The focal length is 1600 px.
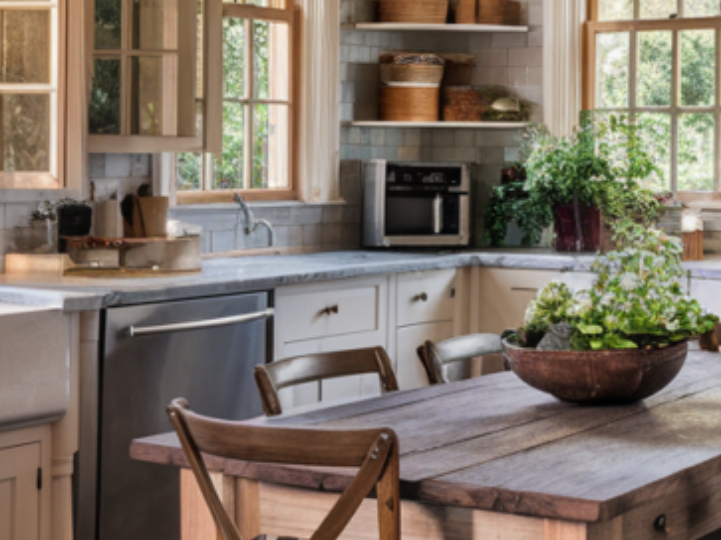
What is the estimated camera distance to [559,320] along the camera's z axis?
334 centimetres

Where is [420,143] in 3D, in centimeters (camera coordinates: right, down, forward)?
(26, -56, 708)

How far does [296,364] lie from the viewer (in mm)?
3436

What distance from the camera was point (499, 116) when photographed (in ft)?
21.8

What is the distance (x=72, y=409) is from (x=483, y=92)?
2.92 metres

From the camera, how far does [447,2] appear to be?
6.64m

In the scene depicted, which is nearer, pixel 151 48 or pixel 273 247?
pixel 151 48

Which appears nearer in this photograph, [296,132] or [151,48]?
[151,48]

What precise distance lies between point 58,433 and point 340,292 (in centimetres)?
141

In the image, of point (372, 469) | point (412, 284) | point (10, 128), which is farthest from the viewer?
point (412, 284)

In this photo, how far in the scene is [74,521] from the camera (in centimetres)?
438

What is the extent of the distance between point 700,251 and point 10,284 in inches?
111

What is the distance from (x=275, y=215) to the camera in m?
6.19

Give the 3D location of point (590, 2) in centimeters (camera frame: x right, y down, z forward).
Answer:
(97, -113, 669)

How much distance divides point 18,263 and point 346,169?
6.46ft

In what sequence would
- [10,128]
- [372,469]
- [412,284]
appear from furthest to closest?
[412,284]
[10,128]
[372,469]

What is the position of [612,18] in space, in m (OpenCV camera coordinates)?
(1.06, -1.05, 6.65)

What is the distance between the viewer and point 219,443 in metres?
2.62

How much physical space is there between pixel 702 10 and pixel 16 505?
3.62 m

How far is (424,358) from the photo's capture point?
12.7ft

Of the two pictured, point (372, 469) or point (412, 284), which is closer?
point (372, 469)

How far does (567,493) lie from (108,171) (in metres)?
3.22

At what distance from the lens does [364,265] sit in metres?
5.55
